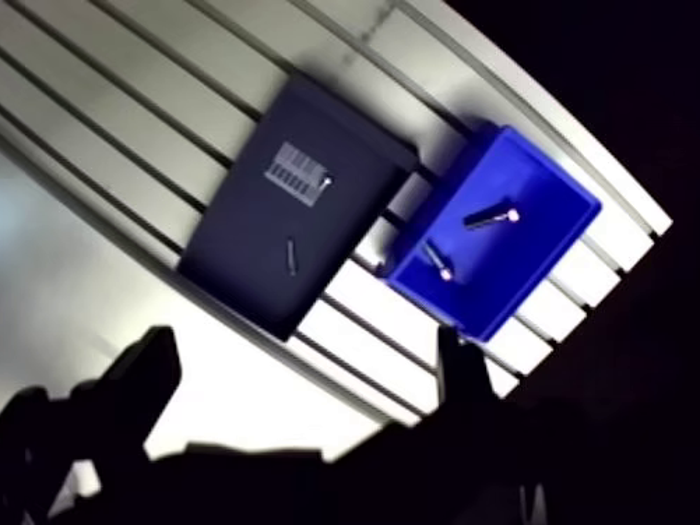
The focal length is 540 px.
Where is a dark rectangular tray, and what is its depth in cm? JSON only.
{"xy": [315, 141], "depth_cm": 43.8}
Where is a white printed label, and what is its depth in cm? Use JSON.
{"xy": [295, 172], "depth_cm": 44.7}
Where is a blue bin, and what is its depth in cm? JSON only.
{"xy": [500, 256], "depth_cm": 48.0}
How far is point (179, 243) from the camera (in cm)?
47.7
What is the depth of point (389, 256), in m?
0.47
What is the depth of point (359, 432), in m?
0.55
